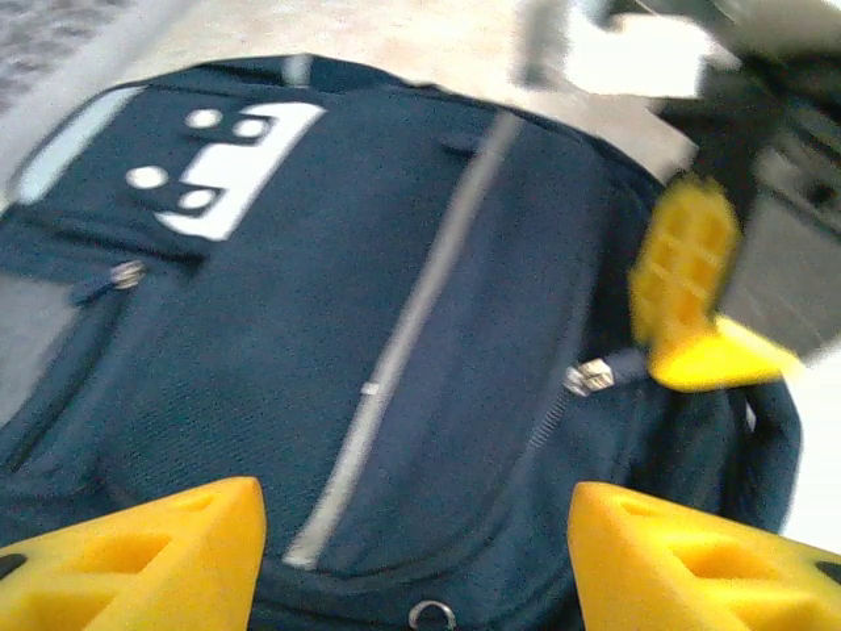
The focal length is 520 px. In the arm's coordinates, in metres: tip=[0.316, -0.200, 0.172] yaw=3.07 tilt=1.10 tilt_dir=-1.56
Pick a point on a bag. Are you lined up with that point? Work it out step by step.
Bag: at (329, 279)
Where the gripper would land if lowered straight down: (455, 585)
Offset right in the picture ≈ -0.044 m
Offset up in the picture ≈ 0.108 m
Picture right, in the arm's axes = (cos(yaw), sin(yaw)) = (cos(3.07), sin(3.07)) = (-0.997, 0.072)
Picture up, in the arm's axes = (-sin(yaw), cos(yaw)) = (-0.072, -0.997)
Move = offset right · picture right + offset up · picture up = -0.044 · (-0.997, 0.072) + 0.108 · (-0.072, -0.997) = (0.036, -0.111) m
Target = tip + move = (0.316, -0.200) + (0.036, -0.111) = (0.352, -0.311) m
Length of the move = √(0.036² + (-0.111)²) = 0.117 m
Lined up (within 0.02 m)? 0.117 ≥ 0.02, so no
